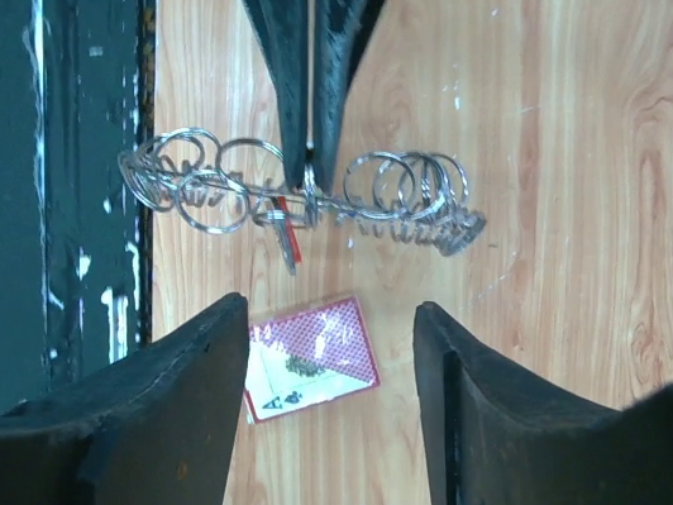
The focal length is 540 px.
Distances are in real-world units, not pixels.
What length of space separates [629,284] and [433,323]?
13.39 inches

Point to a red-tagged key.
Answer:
[291,237]

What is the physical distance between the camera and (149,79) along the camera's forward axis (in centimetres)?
37.4

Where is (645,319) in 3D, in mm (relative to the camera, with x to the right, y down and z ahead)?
(233, 50, 401)

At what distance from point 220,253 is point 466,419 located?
320mm

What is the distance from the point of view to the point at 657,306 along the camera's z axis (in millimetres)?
400

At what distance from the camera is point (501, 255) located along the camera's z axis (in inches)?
15.44

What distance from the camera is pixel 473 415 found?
0.249 feet

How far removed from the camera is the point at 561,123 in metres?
0.389

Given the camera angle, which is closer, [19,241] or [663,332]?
[19,241]

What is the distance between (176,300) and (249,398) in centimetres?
8.5

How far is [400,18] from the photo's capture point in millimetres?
378

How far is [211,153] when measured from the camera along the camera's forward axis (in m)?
0.378

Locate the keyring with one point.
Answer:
(388, 191)

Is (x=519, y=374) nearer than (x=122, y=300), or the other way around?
(x=519, y=374)

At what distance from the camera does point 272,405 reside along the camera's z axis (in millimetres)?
369

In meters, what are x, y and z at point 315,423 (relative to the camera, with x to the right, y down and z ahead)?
(-0.015, 0.123, 0.393)

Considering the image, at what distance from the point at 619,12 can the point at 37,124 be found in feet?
1.374

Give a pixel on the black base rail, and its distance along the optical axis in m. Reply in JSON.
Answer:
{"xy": [92, 133], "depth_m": 0.372}

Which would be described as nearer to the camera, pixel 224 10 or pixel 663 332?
pixel 224 10
